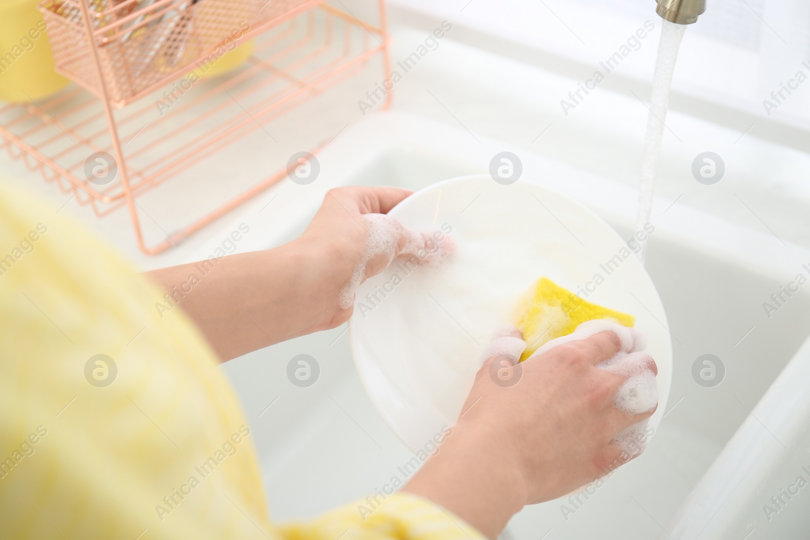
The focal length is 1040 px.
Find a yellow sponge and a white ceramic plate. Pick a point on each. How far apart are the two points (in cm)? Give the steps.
Yellow sponge: at (557, 314), depth ~ 69.0 cm
White ceramic plate: at (485, 294), depth ~ 73.2 cm
Gap across the image ~ 4.6 cm
Depth gap = 73.2 - 69.0 = 4.2 cm
Straight-line distance = sqrt(gap across the image**2 + depth gap**2) = sqrt(4.6**2 + 4.2**2) = 6.2 cm
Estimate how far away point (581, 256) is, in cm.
74.4
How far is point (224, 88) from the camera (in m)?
1.08
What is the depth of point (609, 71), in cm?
99.6
